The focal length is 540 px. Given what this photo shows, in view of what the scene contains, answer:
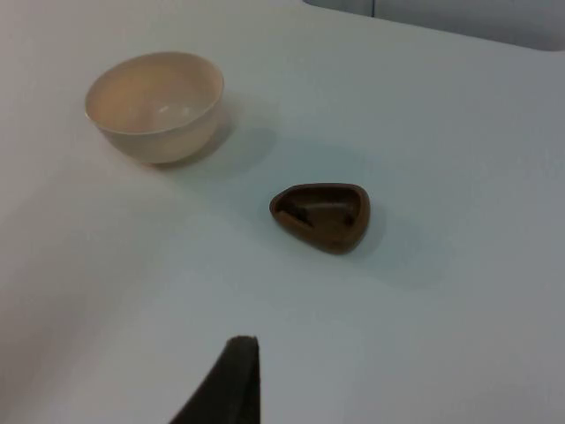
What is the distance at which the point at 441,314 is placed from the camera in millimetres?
438

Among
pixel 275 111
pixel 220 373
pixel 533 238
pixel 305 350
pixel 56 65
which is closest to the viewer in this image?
pixel 220 373

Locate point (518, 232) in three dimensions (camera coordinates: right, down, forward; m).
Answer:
(0.213, 0.005, 0.488)

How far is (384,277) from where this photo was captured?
467mm

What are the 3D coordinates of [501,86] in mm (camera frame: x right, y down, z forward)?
(257, -165, 633)

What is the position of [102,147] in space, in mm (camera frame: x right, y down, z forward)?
(-202, -90, 614)

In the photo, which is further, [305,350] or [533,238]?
[533,238]

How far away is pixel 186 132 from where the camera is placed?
1.742ft

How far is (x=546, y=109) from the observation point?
0.601 metres

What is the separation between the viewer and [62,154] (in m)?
0.612

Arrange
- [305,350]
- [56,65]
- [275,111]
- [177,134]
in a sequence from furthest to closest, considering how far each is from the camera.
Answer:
[56,65] > [275,111] > [177,134] > [305,350]

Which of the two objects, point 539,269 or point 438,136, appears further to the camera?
point 438,136

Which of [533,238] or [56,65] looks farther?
[56,65]

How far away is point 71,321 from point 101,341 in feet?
0.122

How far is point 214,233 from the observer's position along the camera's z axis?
51.6cm

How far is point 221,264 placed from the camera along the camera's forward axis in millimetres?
490

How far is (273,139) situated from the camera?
0.603 metres

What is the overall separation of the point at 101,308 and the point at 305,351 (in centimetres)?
18.3

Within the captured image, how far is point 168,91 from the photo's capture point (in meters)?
0.628

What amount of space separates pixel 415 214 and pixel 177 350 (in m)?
0.251

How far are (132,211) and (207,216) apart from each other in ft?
0.254

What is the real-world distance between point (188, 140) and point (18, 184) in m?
0.197

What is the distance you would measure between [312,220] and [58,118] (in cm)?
35.6
